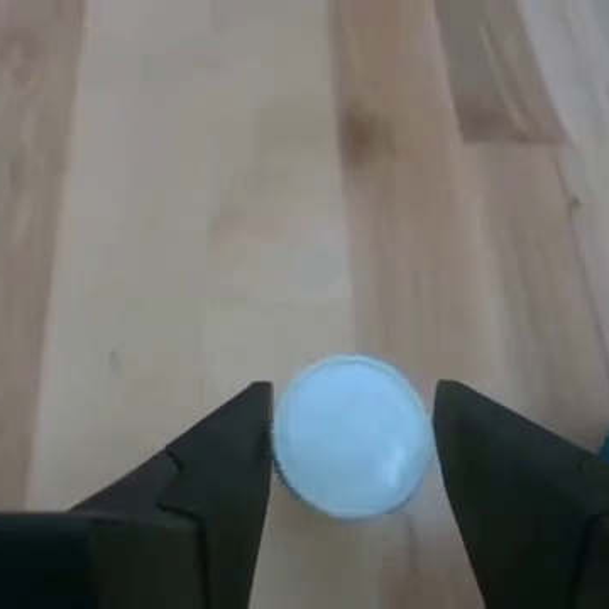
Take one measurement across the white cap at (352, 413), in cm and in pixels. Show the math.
Actual size ≈ 2.9 cm
Opposite edges: (352, 356), (352, 516)
Size in pixels = 516 − 356 = 160 px
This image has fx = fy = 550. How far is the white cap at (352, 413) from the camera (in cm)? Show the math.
Distance from the camera = focal length × actual size ÷ size in pixels = 550 × 2.9 ÷ 160 = 10.0 cm
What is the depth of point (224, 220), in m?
0.17
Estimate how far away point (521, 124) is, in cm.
19.8
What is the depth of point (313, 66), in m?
0.20
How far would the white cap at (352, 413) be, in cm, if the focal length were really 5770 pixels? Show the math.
Distance from the camera = focal length × actual size ÷ size in pixels = 5770 × 2.9 ÷ 160 = 104.6 cm
